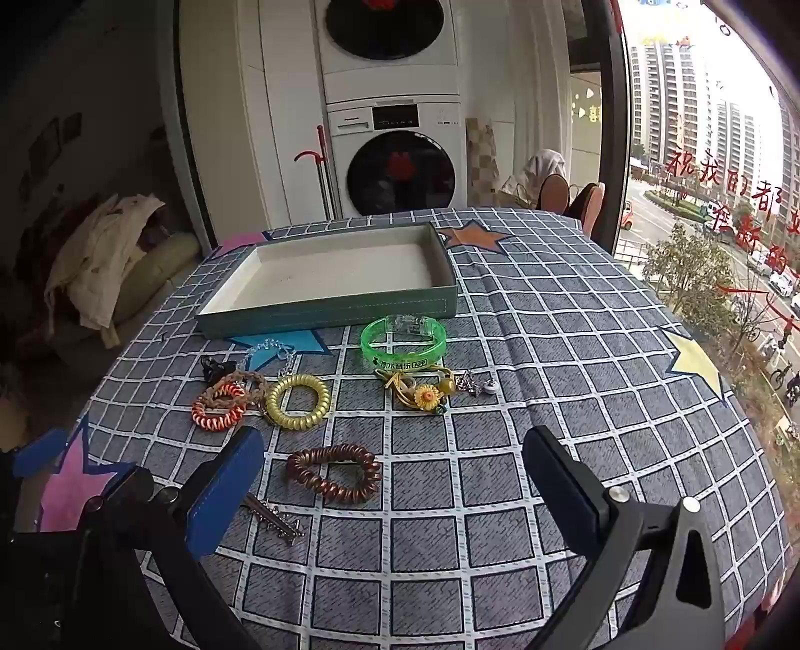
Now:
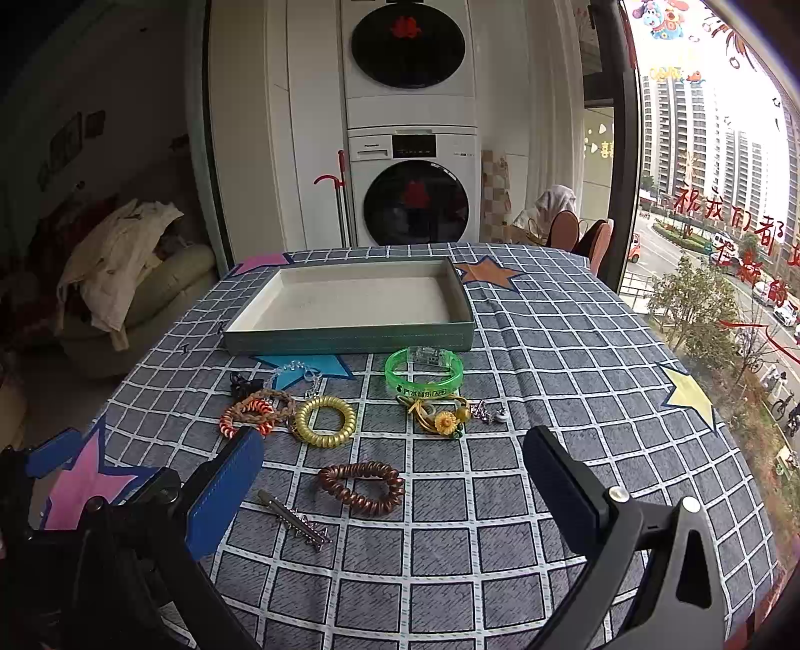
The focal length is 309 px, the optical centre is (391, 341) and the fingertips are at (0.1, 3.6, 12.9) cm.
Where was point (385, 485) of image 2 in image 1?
[361, 470]
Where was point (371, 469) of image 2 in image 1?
[344, 453]
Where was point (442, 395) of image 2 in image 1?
[423, 366]
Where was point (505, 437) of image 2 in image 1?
[495, 410]
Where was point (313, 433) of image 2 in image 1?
[285, 415]
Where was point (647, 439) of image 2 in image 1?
[653, 409]
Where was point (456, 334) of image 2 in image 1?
[439, 299]
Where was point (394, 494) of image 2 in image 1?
[370, 480]
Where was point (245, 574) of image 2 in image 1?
[219, 571]
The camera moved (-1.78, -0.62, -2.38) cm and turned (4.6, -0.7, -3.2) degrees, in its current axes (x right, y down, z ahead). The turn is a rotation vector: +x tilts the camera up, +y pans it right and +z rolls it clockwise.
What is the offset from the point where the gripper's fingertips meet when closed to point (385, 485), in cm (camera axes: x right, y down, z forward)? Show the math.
Match in image 1: (361, 470)
Lens distortion: too large to triangulate
Depth ≈ 20.6 cm
Right of the camera ≈ -0.4 cm
Down from the camera ≈ 10.4 cm
From the fingertips = (right, down, depth) - fingertips = (-0.4, 10.4, 20.6) - (0.1, 3.6, 12.9) = (-0.5, 6.8, 7.7) cm
Is that point where the fingertips would close? no
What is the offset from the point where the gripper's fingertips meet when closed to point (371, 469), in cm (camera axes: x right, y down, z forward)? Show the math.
Match in image 1: (344, 453)
Lens distortion: small
Without the rotation = (344, 453) rotated by (-4.6, 0.7, 3.2) degrees = (339, 479)
Disparity in x = 339 - 371 = -32 px
Pixels from centre = 339 - 391 = -52 px
Depth = (focal length * move right - pixels from centre * move ahead) / disparity = (309 * (-1.78) - (-52) * (-2.38)) / (-32) = (-550.02 - 123.76) / (-32) = -673.78 / (-32) = 21.1 cm
Right of the camera ≈ -1.5 cm
Down from the camera ≈ 9.4 cm
From the fingertips = (right, down, depth) - fingertips = (-1.5, 9.4, 21.1) - (0.1, 3.6, 12.9) = (-1.6, 5.8, 8.2) cm
Is that point where the fingertips would close? no
